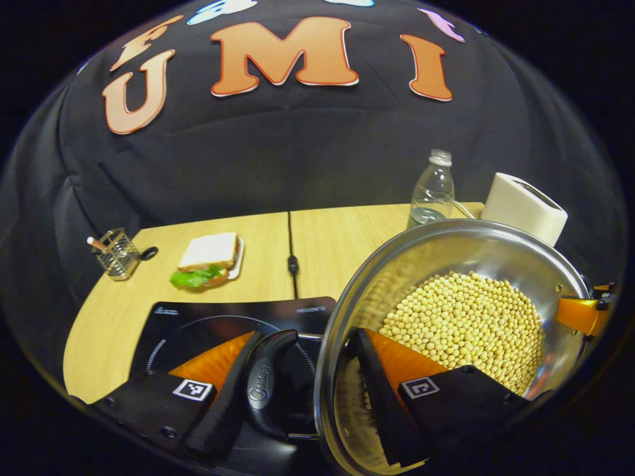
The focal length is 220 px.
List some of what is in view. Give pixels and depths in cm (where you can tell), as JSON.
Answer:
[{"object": "black cable", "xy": [292, 258]}, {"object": "steel pot", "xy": [455, 246], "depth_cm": 17.0}, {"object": "black handle", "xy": [262, 387], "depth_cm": 7.1}, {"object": "plate", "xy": [235, 268], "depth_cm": 33.9}, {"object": "black induction cooktop", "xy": [191, 324], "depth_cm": 20.3}, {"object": "wire holder", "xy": [117, 254]}]

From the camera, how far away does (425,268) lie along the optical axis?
175 mm

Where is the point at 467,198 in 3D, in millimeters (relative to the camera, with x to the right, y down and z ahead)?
(491, -146, 539)

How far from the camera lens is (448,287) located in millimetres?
174

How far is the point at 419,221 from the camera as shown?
26.1 centimetres

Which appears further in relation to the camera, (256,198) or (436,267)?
(256,198)

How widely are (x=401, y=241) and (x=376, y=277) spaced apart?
3.9 centimetres

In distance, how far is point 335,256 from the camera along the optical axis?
374mm

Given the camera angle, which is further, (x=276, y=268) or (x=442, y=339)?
(x=276, y=268)

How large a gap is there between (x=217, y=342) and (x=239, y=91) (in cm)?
53.4

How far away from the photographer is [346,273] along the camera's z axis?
336 mm

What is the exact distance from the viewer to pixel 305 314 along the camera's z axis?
0.23 metres

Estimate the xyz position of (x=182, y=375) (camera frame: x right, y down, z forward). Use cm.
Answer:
(-6.2, 7.4, 6.2)

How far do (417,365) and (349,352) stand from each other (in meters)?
0.05

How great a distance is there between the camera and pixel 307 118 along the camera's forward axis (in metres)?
0.40

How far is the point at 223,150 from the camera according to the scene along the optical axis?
42.8cm

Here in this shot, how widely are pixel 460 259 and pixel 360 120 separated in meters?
0.41

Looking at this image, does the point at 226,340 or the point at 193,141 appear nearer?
the point at 226,340
